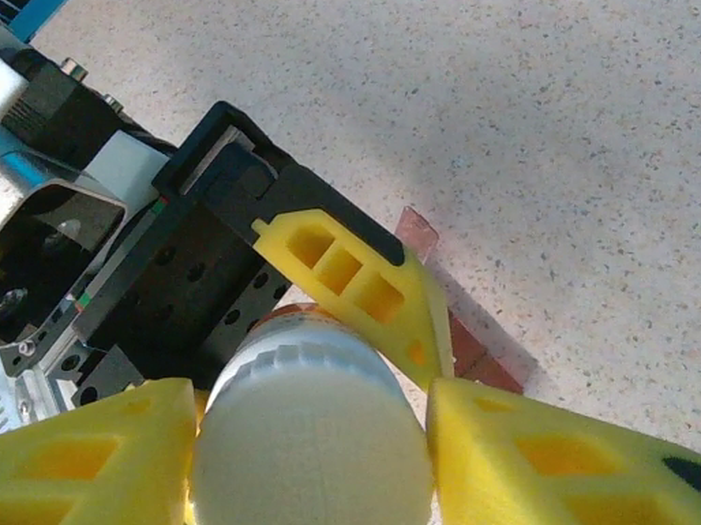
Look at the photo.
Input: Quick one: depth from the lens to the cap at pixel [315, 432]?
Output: ~8.5 cm.
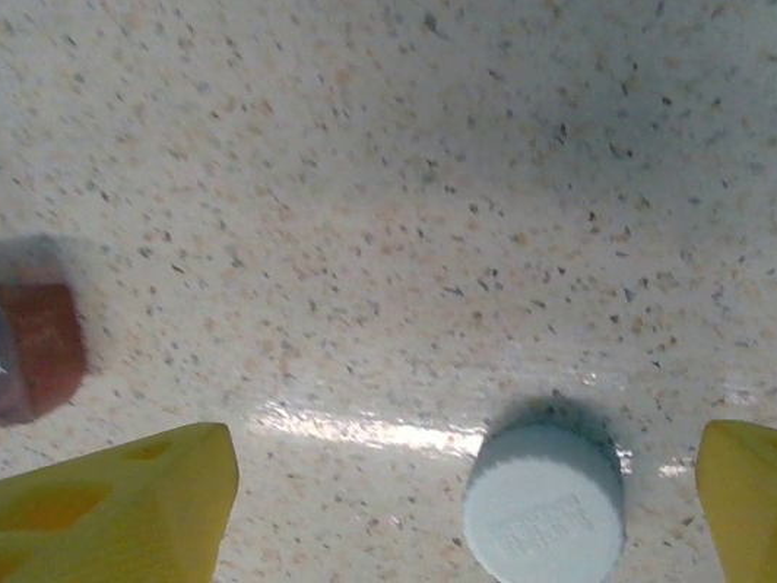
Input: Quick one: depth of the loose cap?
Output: ~14.3 cm.
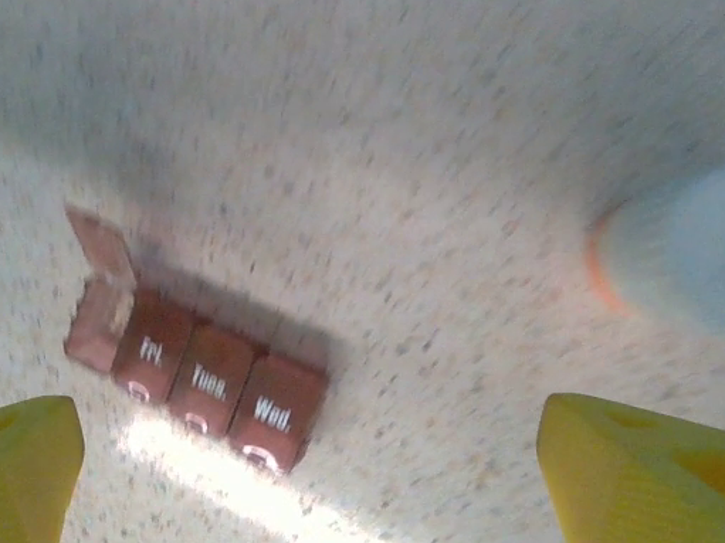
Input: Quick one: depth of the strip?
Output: ~22.2 cm.
